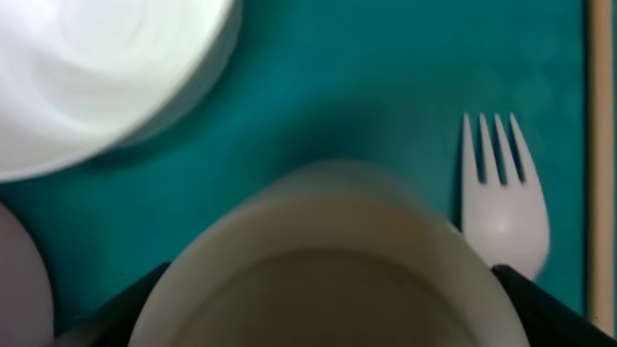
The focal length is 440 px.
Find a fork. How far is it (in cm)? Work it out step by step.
Position in the image: (506, 222)
Edge pixels: (463, 197), (542, 197)
Apparent size = 542 - 463 = 79 px
Real size ~ 2.3 cm
Distance = focal length * real size / apparent size = 440 * 2.3 / 79 = 12.8 cm
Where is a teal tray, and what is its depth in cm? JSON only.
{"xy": [413, 28], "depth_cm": 15.0}
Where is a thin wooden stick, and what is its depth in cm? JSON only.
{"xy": [601, 85], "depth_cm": 14.2}
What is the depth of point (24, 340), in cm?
11.2
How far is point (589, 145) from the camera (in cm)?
14.1
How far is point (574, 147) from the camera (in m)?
0.14
